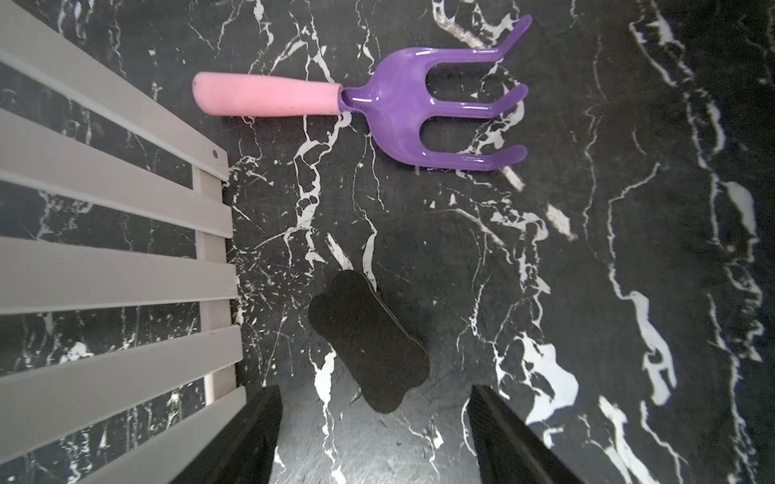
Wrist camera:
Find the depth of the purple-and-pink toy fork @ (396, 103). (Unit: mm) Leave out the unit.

169

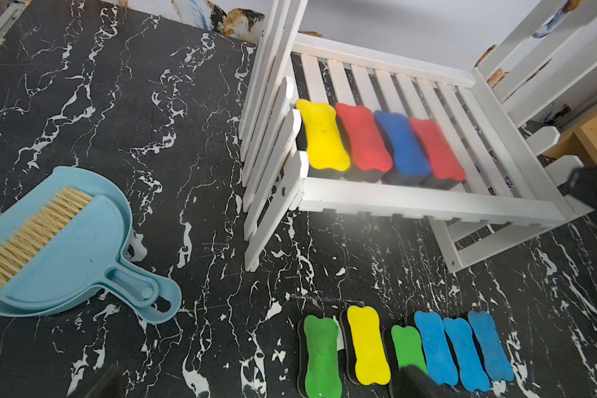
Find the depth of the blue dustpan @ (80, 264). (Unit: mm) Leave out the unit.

267

